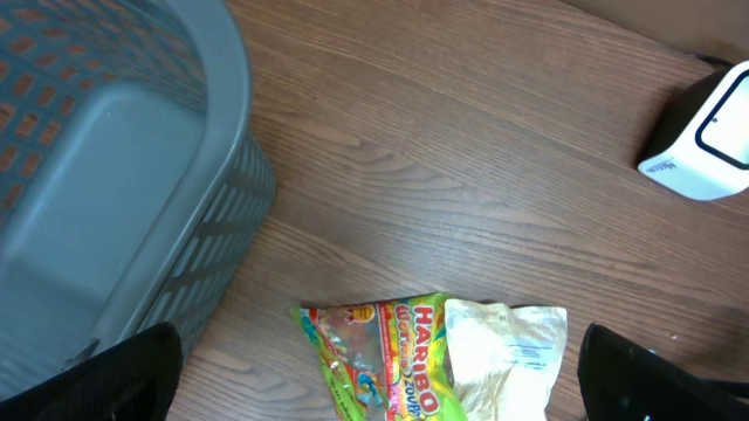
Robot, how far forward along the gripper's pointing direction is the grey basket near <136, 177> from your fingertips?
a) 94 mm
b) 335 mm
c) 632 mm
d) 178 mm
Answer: b)
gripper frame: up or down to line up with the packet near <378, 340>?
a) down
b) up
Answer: a)
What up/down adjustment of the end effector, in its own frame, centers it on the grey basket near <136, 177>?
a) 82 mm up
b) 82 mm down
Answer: b)
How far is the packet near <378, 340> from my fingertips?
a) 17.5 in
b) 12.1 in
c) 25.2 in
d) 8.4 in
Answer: b)
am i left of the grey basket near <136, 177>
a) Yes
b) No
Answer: b)
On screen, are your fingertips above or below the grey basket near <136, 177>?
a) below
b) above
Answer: a)
